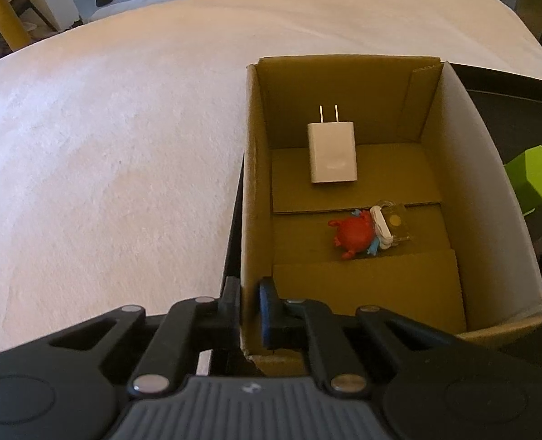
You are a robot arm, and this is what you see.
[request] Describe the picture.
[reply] A black gripper is above an open brown box holding a white plug adapter and a small red, blue and tan item, on a pale surface with a green object at the right edge.
[request] which is deeper the surface at (7, 116) or the white wall charger @ (332, 151)
[reply] surface at (7, 116)
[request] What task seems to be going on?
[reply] The gripper seems to be putting small items into a box or taking them out.
[request] Am I right that the surface at (214, 332) is closer to the camera than the red crab toy @ (351, 237), or not?
[reply] yes
[request] Are the camera and the surface at (331, 152) separated by more than 10 centimeters?
[reply] yes
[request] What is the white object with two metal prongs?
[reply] It is a plug-in wall charger or power adapter.
